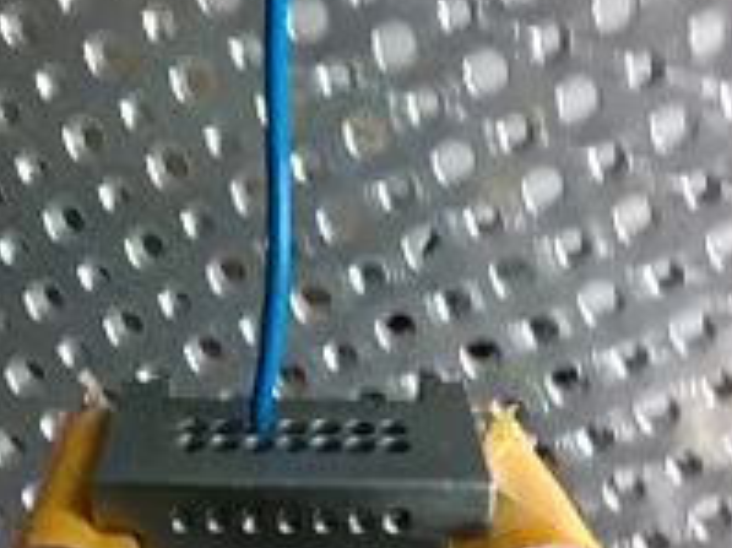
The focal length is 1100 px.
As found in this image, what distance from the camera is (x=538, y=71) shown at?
0.775 ft

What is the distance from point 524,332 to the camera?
0.819 ft

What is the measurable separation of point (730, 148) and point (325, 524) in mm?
156

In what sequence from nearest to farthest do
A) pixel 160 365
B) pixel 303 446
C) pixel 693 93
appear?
pixel 303 446
pixel 693 93
pixel 160 365

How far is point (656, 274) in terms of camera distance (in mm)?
245

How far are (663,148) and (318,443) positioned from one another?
0.14 metres

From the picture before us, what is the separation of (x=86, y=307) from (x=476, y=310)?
0.296ft

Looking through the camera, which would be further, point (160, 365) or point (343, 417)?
point (160, 365)

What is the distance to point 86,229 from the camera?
0.25 meters

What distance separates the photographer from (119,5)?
238 millimetres

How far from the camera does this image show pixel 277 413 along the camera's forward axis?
122 mm

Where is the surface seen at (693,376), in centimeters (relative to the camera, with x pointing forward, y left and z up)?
(24.9, -7.1, -2.3)

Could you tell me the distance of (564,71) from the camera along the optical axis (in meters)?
0.24

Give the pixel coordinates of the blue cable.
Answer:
[281,115]

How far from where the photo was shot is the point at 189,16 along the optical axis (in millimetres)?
238

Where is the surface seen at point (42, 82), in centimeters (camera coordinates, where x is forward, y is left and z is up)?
(24.4, 7.2, 4.3)

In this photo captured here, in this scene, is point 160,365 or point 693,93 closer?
point 693,93

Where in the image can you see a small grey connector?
(292, 457)

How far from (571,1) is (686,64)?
1.05 inches
